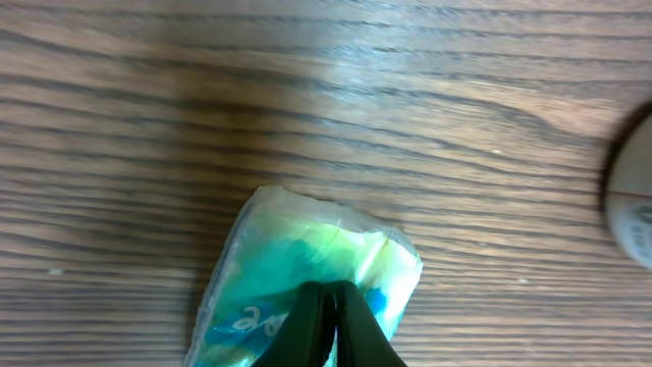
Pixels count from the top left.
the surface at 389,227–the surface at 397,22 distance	6.2 cm
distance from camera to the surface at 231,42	9.0 cm
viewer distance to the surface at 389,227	10.8 cm
